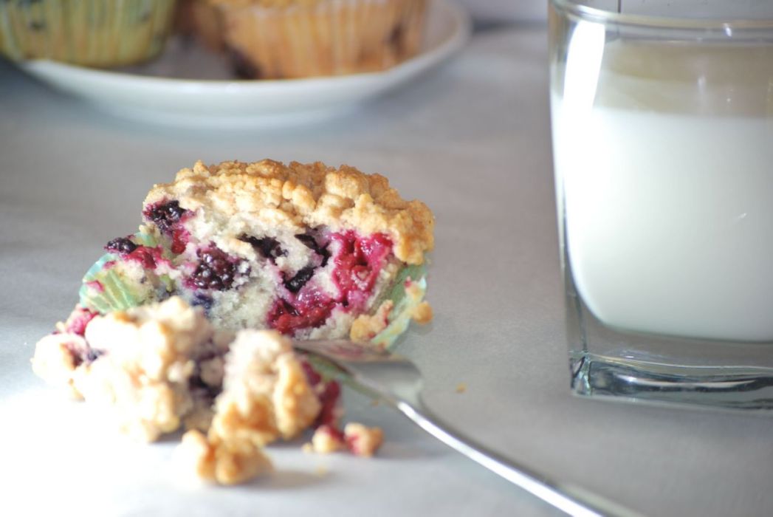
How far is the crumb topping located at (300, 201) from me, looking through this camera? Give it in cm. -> Roughly 30.6 centimetres.
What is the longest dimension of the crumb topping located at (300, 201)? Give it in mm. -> Roughly 63 millimetres.
